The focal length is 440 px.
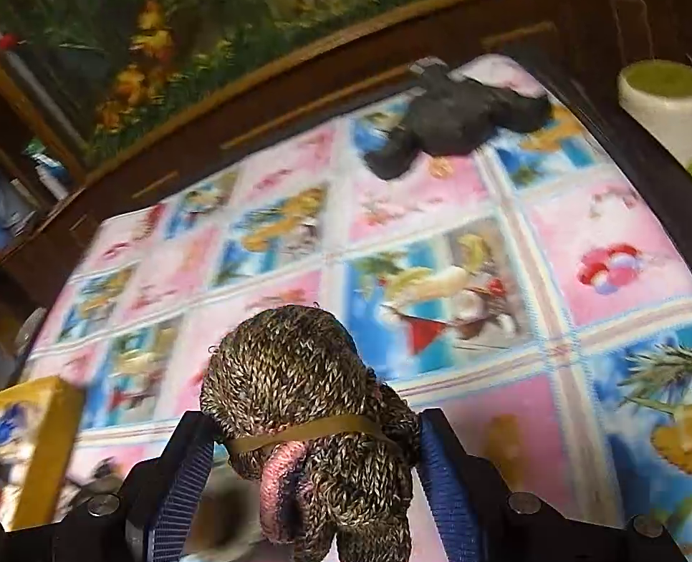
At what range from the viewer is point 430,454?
0.351 ft

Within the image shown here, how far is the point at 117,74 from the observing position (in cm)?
119.7

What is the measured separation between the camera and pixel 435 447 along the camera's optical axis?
10.2cm

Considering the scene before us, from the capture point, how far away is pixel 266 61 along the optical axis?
1188mm

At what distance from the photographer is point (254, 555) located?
0.214 meters

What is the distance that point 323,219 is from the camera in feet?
1.389

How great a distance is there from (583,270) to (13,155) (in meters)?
1.861

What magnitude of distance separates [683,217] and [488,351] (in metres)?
0.172

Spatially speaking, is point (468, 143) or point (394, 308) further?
point (468, 143)

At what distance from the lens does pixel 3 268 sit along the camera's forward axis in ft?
4.994

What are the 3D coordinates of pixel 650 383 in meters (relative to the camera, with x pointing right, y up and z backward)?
(0.156, -0.049, -0.181)

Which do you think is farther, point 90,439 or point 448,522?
point 90,439

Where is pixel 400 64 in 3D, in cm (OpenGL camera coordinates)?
(16.0, 60.5, -112.2)

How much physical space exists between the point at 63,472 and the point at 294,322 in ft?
1.220

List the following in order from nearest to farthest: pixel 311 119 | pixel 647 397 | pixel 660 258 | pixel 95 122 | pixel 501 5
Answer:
pixel 647 397 < pixel 660 258 < pixel 311 119 < pixel 501 5 < pixel 95 122

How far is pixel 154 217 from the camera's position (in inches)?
25.83

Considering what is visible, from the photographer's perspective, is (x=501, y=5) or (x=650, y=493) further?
(x=501, y=5)

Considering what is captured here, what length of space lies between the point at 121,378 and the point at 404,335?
28.8 cm

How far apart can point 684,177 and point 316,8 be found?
1.142 m

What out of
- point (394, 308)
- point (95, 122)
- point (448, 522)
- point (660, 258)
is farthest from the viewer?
point (95, 122)

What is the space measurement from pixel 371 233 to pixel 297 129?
0.326 metres

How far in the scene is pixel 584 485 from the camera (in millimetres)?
167

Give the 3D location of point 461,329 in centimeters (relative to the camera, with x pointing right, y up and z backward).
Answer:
(7.2, -3.0, -26.8)
